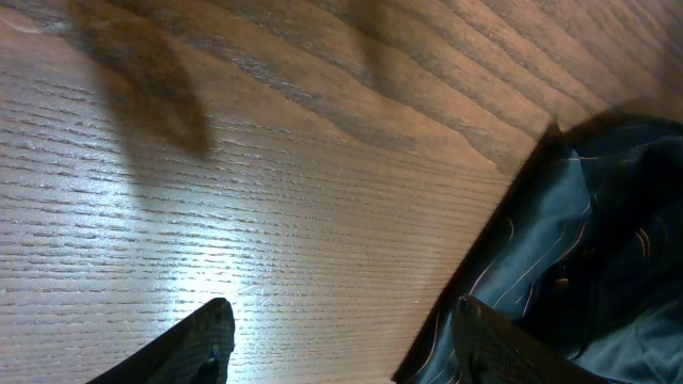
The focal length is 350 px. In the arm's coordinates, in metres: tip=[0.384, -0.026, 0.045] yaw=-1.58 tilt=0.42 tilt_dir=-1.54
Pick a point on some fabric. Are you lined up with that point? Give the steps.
Fabric: pixel (572, 267)
Going straight down, the gripper lands at: (286, 220)
Error right in the image: about 0.171 m
Error up in the image: about -0.059 m
Image right, in the arm's axes = (cos(yaw), sin(yaw)) = (cos(-1.58), sin(-1.58)) = (-0.009, -1.000)
Image up, in the arm's axes = (-sin(yaw), cos(yaw)) = (1.000, -0.009)
Move = error right * image right + error up * image up = 0.171 * (-0.009, -1.000) + (-0.059) * (1.000, -0.009) = (-0.061, -0.170) m
New position = tip + move = (0.384, -0.026) + (-0.061, -0.170) = (0.323, -0.196) m
Length of the move = sqrt((-0.061)^2 + (-0.170)^2) = 0.181 m
Lined up (within 0.02 m)? 0.181 >= 0.02, so no
